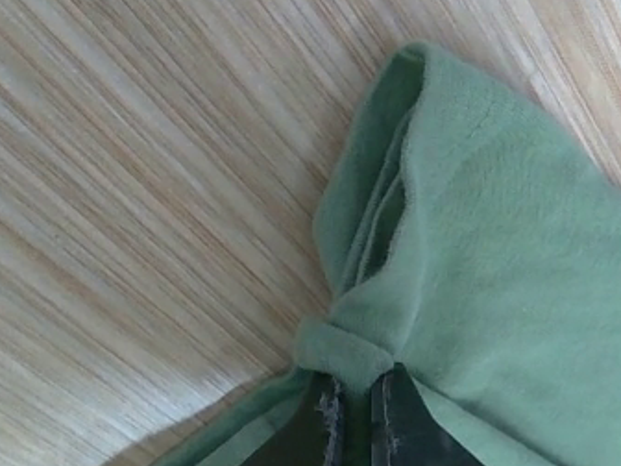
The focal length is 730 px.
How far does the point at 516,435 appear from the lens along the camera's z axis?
0.177m

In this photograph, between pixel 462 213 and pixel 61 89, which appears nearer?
pixel 61 89

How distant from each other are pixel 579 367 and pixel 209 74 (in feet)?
0.373

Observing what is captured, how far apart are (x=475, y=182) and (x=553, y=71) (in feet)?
0.089

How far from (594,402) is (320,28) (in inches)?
4.69

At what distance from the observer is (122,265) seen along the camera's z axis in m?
0.134

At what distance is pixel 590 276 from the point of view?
163 mm

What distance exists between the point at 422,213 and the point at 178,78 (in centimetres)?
5.2

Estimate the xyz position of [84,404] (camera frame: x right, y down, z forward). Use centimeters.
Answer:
(-4.3, 3.3, 14.1)

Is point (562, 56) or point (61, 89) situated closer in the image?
point (61, 89)

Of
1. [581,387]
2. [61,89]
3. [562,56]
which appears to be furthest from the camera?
[581,387]

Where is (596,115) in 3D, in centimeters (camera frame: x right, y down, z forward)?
(6.1, -2.5, 15.1)

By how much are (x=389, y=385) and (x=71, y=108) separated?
0.069m

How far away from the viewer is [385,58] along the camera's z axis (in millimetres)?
134

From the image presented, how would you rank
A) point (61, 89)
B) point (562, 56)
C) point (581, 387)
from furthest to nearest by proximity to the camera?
point (581, 387) > point (562, 56) > point (61, 89)

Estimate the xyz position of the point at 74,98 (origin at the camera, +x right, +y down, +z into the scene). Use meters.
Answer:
(-0.037, -0.021, 0.122)

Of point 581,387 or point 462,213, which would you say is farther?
point 581,387

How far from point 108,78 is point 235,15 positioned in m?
0.023

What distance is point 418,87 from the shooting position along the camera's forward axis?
0.135m

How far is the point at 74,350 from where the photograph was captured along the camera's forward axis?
13.7 centimetres

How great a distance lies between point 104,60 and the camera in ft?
0.398

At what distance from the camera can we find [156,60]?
0.405ft

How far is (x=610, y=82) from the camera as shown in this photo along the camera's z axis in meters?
0.149
